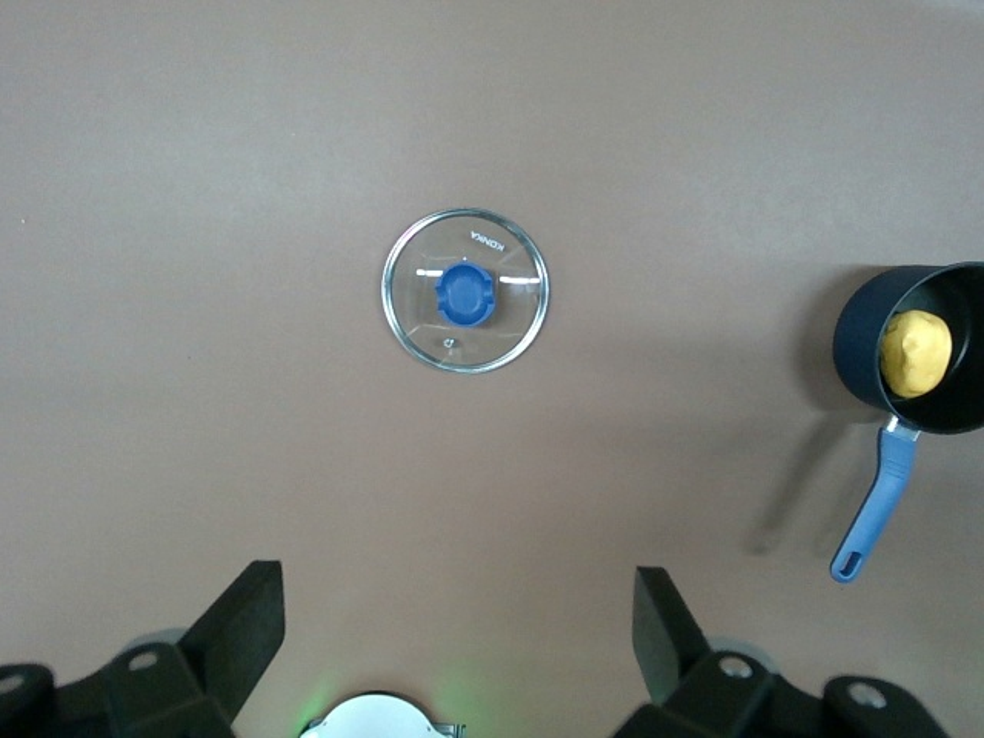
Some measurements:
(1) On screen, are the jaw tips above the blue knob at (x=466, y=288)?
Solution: no
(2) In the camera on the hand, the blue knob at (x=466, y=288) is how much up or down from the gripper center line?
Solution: up: 4.3 inches
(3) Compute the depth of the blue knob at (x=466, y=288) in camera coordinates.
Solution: 22.6 inches
